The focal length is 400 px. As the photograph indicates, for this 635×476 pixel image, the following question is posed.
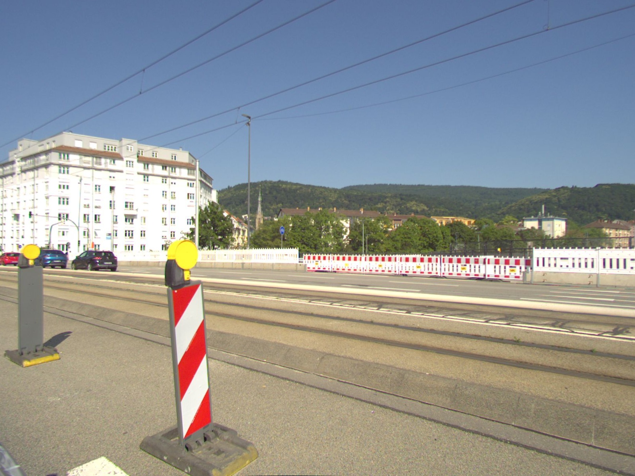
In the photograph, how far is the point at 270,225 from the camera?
3006 inches

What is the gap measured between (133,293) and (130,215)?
74.6 m

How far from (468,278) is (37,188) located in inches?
3196

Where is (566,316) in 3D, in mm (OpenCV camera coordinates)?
(4380, 1351, 7278)

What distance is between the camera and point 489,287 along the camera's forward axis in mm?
15203

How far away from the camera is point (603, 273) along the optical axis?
614 inches

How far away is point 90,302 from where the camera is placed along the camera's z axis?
8679 mm

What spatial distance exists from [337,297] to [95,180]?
78.4 m

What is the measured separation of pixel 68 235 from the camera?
7103cm

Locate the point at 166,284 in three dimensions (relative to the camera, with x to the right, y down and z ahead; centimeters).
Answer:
(-540, 163, 1387)

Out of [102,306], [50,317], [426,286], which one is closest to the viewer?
[50,317]

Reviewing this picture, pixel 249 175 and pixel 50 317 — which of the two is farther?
pixel 249 175

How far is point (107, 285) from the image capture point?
13105 mm

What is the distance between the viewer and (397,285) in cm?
1563

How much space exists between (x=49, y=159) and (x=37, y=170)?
17.6 feet

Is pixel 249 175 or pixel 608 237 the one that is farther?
pixel 249 175

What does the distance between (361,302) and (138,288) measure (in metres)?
7.21

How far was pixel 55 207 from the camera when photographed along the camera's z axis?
229 feet

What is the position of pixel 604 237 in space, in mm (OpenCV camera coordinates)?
(15518, -20, 22522)

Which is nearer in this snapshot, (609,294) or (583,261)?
(609,294)

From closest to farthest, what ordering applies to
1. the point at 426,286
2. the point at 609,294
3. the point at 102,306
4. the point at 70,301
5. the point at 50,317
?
the point at 50,317 → the point at 102,306 → the point at 70,301 → the point at 609,294 → the point at 426,286

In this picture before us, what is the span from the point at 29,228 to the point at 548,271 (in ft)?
285

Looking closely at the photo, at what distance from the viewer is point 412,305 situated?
8655mm
